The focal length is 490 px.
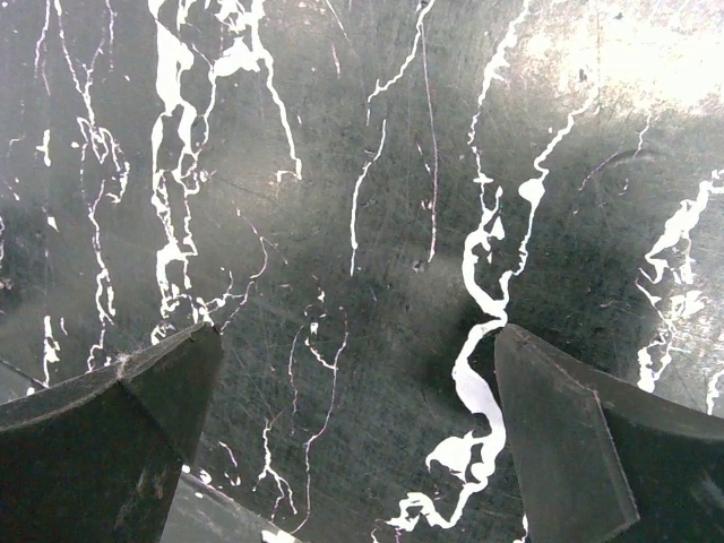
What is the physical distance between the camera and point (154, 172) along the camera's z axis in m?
0.20

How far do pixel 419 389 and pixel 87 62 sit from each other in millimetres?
188

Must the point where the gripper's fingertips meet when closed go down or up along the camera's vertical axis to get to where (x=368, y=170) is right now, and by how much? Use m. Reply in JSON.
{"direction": "up", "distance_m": 0.053}

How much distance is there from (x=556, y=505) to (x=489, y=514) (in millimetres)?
88

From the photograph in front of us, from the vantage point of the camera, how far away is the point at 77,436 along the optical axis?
79 mm

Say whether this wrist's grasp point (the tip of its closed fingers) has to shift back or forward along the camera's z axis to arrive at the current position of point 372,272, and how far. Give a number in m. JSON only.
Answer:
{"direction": "forward", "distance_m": 0.024}

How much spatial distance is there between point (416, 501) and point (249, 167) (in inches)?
5.61

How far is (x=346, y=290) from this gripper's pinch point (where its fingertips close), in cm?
3.2

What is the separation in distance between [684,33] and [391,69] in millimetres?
80

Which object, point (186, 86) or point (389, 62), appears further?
point (186, 86)

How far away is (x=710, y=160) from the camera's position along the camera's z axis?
12.4cm

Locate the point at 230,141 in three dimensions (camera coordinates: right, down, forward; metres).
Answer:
(-0.049, -0.048, 0.185)

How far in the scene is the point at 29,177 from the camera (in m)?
0.24

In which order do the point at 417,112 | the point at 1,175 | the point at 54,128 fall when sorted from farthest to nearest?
1. the point at 1,175
2. the point at 54,128
3. the point at 417,112

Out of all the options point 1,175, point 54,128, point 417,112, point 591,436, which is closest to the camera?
point 591,436

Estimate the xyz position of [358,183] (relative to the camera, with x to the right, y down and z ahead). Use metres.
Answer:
(-0.001, -0.030, 0.167)

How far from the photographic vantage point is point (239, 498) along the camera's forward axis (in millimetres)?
230

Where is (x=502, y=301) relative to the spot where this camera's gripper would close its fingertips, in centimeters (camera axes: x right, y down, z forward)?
(4.8, -1.0, 0.7)

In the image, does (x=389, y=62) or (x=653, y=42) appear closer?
(x=653, y=42)

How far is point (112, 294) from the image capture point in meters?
0.23

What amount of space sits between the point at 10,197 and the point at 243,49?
0.514ft

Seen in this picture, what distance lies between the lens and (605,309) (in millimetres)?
143

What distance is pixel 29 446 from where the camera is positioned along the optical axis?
69mm

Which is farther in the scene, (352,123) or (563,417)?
(352,123)

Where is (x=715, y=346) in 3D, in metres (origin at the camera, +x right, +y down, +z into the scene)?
(0.099, 0.021, 0.133)

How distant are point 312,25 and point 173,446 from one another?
133mm

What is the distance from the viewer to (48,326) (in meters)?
0.26
